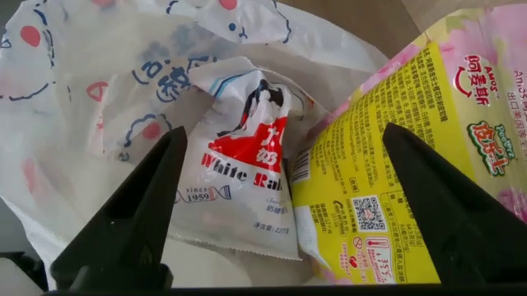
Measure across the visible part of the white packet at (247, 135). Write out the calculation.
Actual size ≈ 14.6 cm
Endpoints: (231, 247), (258, 69)
Size in pixels = √((258 - 231)² + (247 - 69)²) = 180 px
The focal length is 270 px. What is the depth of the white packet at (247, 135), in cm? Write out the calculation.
Distance = focal length × actual size / size in pixels = 270 × 14.6 / 180 = 21.9 cm
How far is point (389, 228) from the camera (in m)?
0.163
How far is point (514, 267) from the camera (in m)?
0.062
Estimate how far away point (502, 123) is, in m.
0.136
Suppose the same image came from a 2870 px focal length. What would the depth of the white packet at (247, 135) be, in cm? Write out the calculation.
Distance = focal length × actual size / size in pixels = 2870 × 14.6 / 180 = 232.8 cm
